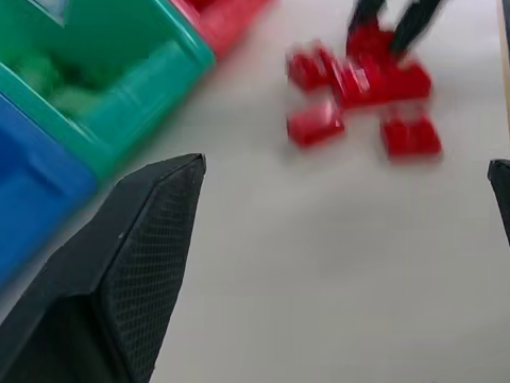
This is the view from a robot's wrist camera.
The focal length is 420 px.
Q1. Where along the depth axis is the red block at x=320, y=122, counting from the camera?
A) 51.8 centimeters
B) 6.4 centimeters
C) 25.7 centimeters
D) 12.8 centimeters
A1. C)

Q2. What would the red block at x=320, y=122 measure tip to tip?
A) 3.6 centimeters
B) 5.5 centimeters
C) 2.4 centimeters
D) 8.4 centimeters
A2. A)

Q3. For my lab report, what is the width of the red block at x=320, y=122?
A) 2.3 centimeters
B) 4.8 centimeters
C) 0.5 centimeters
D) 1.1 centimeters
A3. A)

